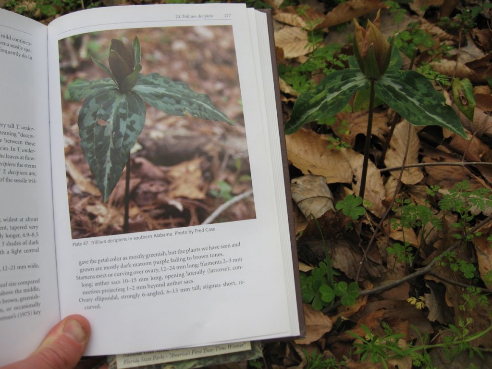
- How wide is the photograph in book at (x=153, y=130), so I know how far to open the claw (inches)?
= 5.1
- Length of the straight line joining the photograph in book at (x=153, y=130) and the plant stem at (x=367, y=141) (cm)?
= 16.0
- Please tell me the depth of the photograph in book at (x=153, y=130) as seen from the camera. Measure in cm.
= 41.1
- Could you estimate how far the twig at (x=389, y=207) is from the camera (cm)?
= 45.9
